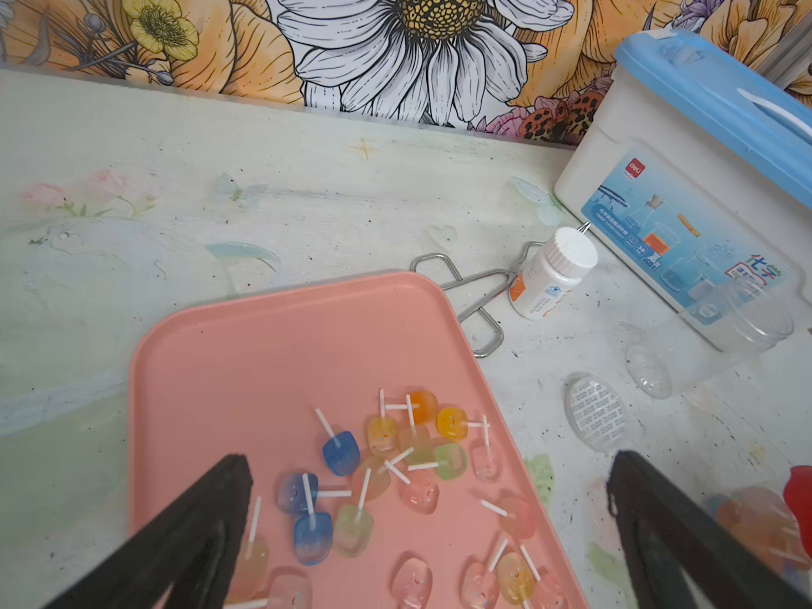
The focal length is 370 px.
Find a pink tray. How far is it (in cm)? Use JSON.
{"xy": [237, 367], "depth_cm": 25.4}
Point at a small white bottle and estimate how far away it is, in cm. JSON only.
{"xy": [566, 258], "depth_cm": 31.0}
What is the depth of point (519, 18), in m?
0.468
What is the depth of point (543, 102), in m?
0.576
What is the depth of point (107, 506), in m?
0.197
